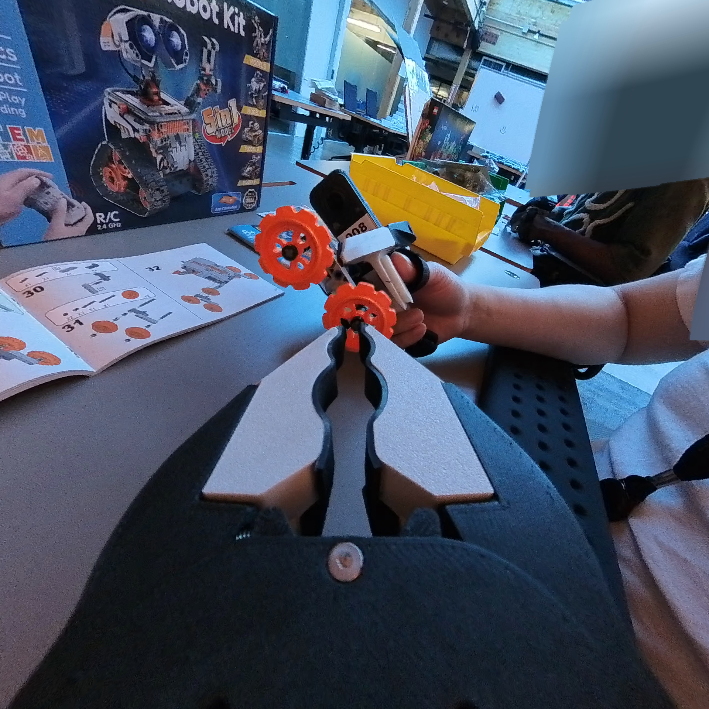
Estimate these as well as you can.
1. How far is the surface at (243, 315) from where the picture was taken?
284 millimeters
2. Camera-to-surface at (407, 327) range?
260 millimeters
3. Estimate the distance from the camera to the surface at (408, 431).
79 millimeters
